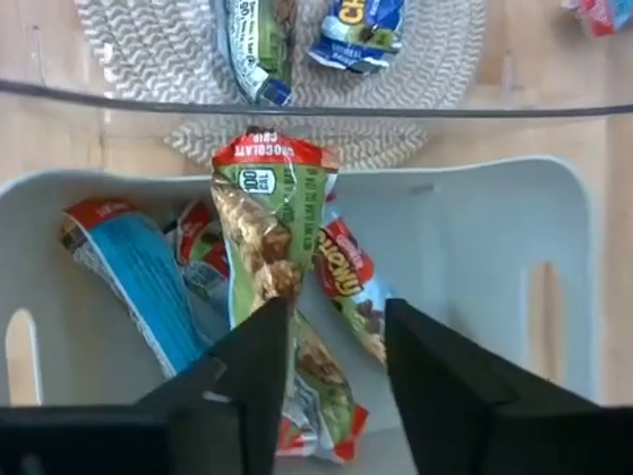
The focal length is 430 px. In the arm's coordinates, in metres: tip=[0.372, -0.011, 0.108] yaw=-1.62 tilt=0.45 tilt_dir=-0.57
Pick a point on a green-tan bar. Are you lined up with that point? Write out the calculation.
Green-tan bar: at (267, 226)
Where the gripper would land: (273, 289)
Offset right in the picture ≈ -0.015 m
Offset up in the picture ≈ 0.024 m
Picture right, in the arm's axes = (cos(yaw), sin(yaw)) = (cos(-1.62), sin(-1.62)) = (-0.049, -0.999)
Picture up, in the arm's axes = (-sin(yaw), cos(yaw)) = (0.999, -0.049)
Move = offset right × picture right + offset up × picture up = -0.015 × (-0.049, -0.999) + 0.024 × (0.999, -0.049) = (0.025, 0.014) m
Goal = tip + move = (0.372, -0.011) + (0.025, 0.014) = (0.397, 0.003) m
Distance to move = √(0.025² + 0.014²) = 0.029 m
Lined up (within 0.02 m)? 0.029 ≥ 0.02, so no
